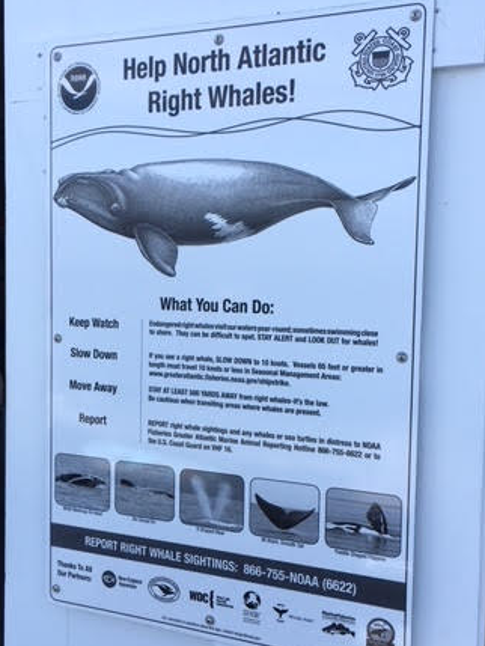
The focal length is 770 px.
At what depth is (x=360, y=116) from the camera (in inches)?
54.3

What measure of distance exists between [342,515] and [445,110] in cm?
75

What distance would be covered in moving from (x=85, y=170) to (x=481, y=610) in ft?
3.77

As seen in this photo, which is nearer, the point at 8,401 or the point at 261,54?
the point at 261,54

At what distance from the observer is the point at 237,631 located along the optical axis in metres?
1.51

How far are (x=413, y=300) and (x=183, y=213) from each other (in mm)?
484

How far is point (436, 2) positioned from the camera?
4.40ft

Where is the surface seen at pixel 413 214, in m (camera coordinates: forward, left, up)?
(1.35, -0.30, 0.19)

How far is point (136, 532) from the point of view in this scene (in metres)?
1.60

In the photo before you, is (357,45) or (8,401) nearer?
(357,45)

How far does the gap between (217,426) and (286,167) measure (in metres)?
0.52

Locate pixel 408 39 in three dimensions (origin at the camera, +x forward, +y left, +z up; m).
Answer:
(1.35, -0.29, 0.49)

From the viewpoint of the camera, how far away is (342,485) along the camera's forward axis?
142 centimetres

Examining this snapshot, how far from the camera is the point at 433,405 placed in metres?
1.39

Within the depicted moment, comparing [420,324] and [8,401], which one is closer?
[420,324]

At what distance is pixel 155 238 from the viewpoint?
155 centimetres

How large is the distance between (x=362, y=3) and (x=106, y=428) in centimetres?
97

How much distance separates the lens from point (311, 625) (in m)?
1.45

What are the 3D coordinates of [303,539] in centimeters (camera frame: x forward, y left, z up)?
(146, -12, -41)

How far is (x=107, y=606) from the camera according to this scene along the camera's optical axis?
64.2 inches

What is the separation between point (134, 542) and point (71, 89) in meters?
0.96
